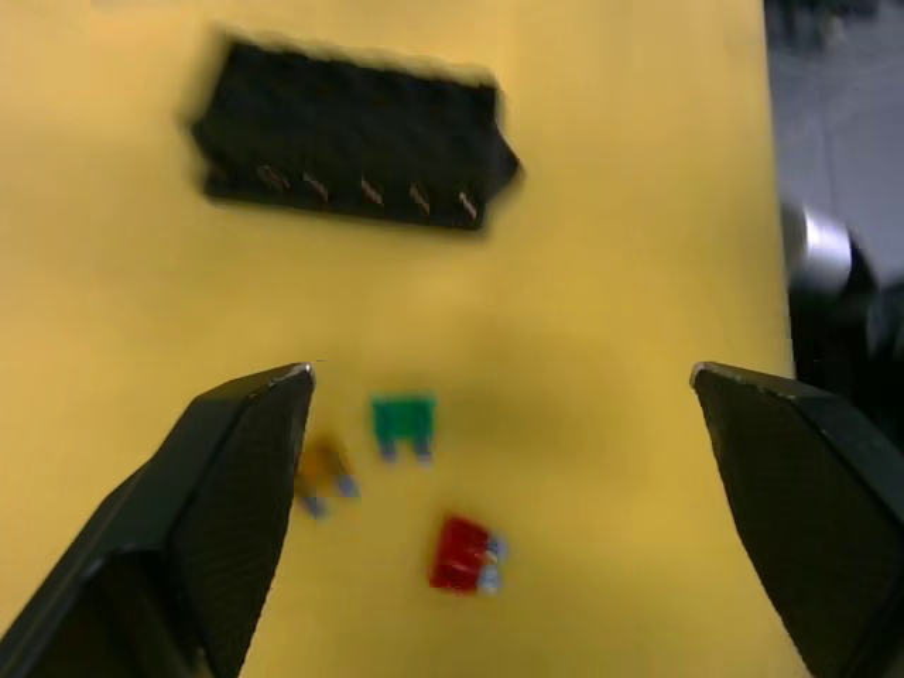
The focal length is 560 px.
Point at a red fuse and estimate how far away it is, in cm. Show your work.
Location: (466, 555)
Edges: (463, 592), (474, 523)
Span in the image = √((474 − 463)² + (592 − 523)²) = 70 px
Actual span ≈ 1.8 cm
Distance = focal length × actual span / span in the image = 560 × 1.8 / 70 = 14.4 cm
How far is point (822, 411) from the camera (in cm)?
7.1
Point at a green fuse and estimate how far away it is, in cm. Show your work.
Location: (401, 423)
Edges: (373, 427), (434, 427)
Span in the image = 434 − 373 = 61 px
Actual span ≈ 1.8 cm
Distance = focal length × actual span / span in the image = 560 × 1.8 / 61 = 16.5 cm
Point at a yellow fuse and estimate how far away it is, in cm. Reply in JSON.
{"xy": [325, 469], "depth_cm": 15.3}
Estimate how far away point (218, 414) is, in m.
0.072
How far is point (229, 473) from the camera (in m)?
0.067
